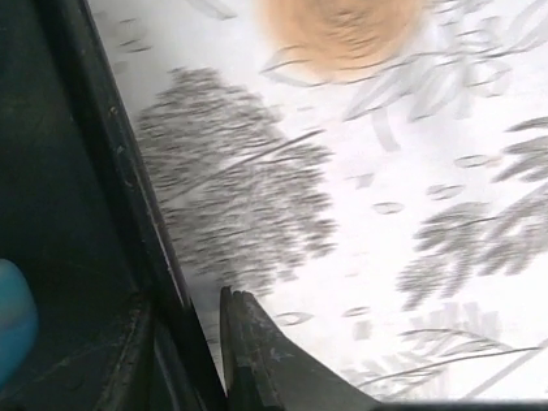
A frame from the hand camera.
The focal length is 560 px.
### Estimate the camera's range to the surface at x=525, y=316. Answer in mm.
around 161 mm

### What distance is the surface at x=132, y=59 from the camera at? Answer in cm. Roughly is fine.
around 14 cm

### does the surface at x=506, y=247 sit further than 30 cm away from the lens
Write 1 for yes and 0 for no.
0

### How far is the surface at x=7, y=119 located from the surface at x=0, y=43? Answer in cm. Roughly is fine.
around 2 cm

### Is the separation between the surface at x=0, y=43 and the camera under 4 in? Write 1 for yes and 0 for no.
0

